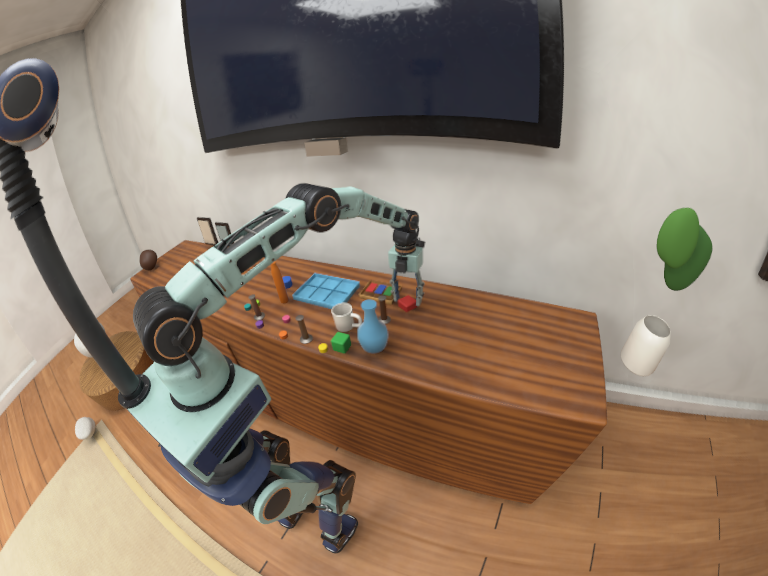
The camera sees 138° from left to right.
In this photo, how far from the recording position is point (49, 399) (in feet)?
4.934

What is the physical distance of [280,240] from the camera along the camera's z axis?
557 millimetres

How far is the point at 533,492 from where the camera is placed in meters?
0.969

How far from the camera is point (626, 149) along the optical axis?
32.77 inches

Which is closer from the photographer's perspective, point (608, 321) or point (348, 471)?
point (348, 471)

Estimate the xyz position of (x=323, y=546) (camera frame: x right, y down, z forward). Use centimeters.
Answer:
(-25.2, 107.6, 100.1)

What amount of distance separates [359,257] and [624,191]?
1.277 m

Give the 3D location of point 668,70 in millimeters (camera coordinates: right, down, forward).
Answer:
(975, -745, 585)

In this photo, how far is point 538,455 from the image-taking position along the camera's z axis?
81.2 cm

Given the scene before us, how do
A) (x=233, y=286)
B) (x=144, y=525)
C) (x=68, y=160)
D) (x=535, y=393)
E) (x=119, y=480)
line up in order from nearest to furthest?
(x=233, y=286), (x=535, y=393), (x=144, y=525), (x=119, y=480), (x=68, y=160)

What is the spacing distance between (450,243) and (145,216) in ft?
9.424

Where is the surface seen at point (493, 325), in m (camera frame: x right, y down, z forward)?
(0.354, 0.121, 0.981)

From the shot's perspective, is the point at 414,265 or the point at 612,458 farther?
the point at 612,458

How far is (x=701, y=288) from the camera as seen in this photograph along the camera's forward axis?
0.914 m

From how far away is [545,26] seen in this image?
0.632 metres

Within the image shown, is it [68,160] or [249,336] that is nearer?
[249,336]

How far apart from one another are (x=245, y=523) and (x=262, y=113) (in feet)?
6.022

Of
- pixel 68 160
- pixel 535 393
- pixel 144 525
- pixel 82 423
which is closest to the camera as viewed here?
pixel 535 393

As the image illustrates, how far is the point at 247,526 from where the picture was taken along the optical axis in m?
1.054

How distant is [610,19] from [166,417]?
162.2cm

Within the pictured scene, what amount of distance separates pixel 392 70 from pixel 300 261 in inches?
35.33

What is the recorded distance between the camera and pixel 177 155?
177.9 cm

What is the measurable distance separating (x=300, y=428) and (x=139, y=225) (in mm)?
2793
